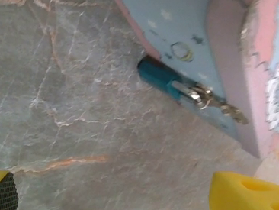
How far in front of the end effector tip, along its axis, is the tiny padlock seen at (176, 85)? Roughly is fine. Use a full sentence.
Counting only the direction the gripper points, the tiny padlock seen at (176, 85) is ahead of the jaw tips by 9 cm.
Which direction, left or right, aligns the end effector with the tiny padlock seen at (176, 85)? Use a full sentence.
Relative to my fingers, the tiny padlock seen at (176, 85) is on my right.
